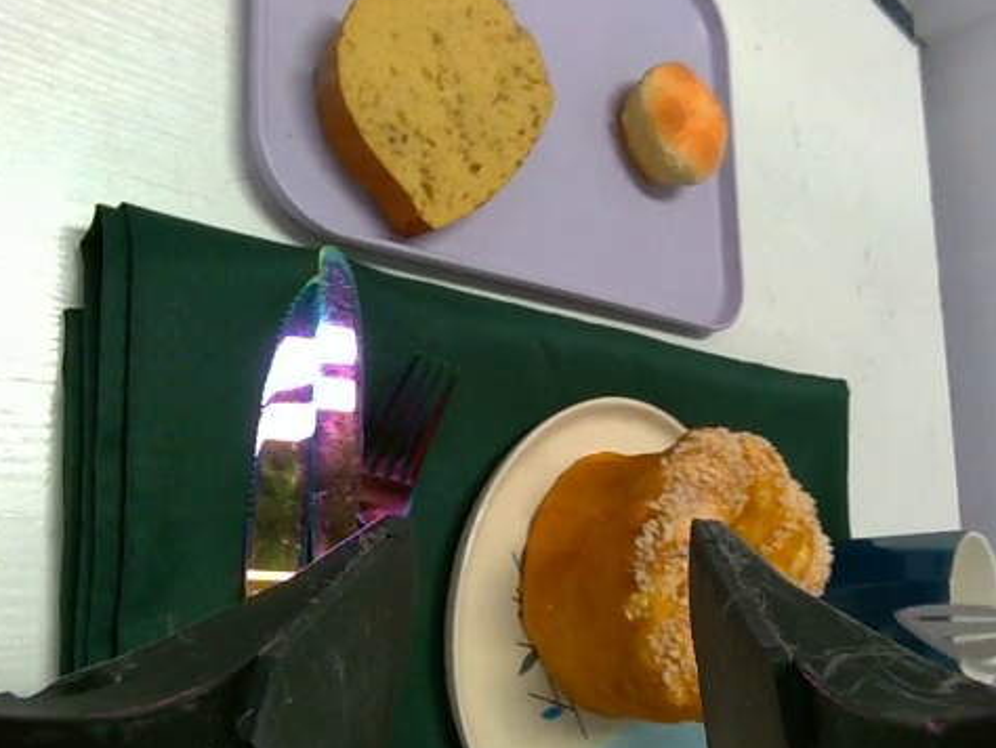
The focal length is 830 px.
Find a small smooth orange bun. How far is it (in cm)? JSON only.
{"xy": [675, 127], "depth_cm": 42.7}
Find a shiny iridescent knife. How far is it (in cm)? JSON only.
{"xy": [307, 442], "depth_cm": 28.0}
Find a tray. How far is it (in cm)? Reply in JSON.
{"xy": [610, 7], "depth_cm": 44.8}
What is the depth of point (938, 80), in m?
0.865
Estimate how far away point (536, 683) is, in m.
0.346
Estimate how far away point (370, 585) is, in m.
0.116
